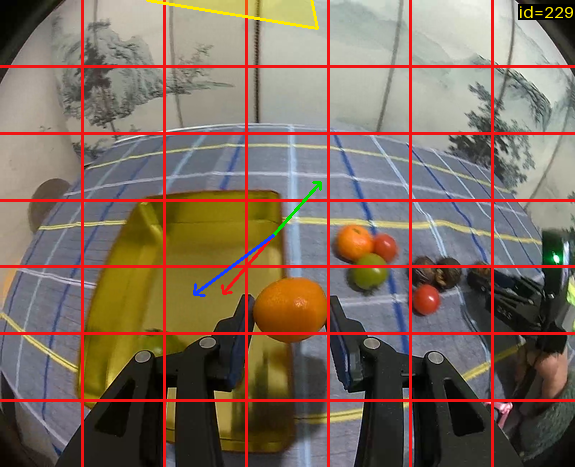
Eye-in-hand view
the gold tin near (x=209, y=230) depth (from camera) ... 25.4 centimeters
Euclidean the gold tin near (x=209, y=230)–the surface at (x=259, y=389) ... 18.4 centimeters
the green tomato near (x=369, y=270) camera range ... 19.6 centimeters
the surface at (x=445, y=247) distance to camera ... 25.9 centimeters
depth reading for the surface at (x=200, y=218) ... 24.4 centimeters
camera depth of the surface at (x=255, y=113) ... 75.8 centimeters
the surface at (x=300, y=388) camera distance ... 15.3 centimeters
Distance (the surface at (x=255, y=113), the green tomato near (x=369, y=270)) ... 80.4 centimeters
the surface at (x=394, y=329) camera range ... 18.5 centimeters
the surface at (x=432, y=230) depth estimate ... 27.8 centimeters
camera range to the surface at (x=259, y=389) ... 15.0 centimeters
